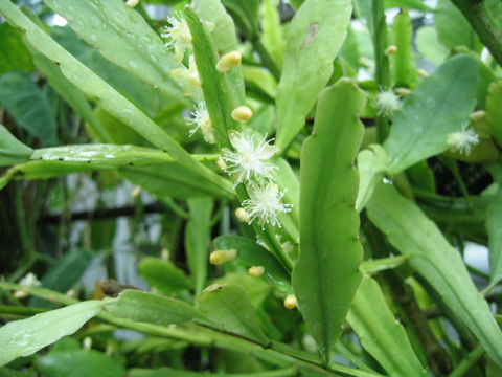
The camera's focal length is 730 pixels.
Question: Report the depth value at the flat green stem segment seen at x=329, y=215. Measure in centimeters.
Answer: 20.9 centimeters

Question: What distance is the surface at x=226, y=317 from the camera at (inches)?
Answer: 9.9 inches

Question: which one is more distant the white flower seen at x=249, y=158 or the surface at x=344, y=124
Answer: The white flower seen at x=249, y=158

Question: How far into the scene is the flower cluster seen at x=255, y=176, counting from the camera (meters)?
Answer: 0.233 meters

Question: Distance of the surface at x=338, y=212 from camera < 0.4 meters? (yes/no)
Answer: Yes

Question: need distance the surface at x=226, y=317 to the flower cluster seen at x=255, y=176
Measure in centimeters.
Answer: 5.3 centimeters

